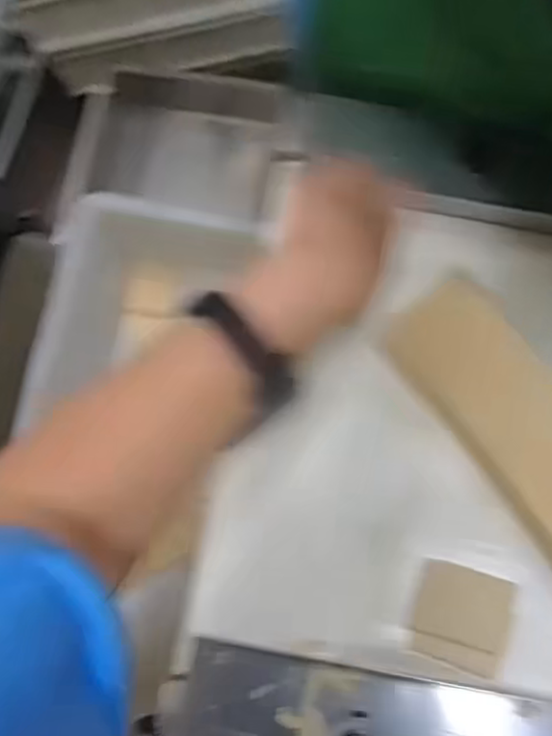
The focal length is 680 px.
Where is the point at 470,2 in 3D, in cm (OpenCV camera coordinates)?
(12.5, -21.6, 47.4)

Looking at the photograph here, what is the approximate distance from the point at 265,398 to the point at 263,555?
16.3 centimetres

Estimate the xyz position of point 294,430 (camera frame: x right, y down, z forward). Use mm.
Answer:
(16, 54, 556)

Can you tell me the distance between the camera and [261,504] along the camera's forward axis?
1.781 feet

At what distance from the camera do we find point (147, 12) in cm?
155.3

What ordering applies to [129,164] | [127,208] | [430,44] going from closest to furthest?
[430,44] → [127,208] → [129,164]

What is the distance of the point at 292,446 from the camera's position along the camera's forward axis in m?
0.554

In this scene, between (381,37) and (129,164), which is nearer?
(381,37)

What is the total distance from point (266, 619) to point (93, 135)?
136.2 centimetres

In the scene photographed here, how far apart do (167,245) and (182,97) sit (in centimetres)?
78.7

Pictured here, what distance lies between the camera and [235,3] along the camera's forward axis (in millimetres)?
1540

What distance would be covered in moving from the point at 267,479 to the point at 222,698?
175 millimetres

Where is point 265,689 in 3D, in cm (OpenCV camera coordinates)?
(-1.0, 24.8, 49.3)

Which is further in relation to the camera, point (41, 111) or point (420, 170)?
point (41, 111)

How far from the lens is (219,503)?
21.65 inches

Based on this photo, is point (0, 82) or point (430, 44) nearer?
point (430, 44)

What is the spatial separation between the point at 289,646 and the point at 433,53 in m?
0.440

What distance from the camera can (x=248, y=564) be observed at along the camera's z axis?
0.529 meters

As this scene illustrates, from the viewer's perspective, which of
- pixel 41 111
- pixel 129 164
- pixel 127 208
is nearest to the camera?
pixel 127 208

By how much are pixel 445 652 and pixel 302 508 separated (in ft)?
0.528

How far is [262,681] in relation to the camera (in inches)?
19.48

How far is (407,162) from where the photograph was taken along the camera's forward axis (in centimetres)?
66.3

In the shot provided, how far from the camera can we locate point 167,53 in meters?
1.605
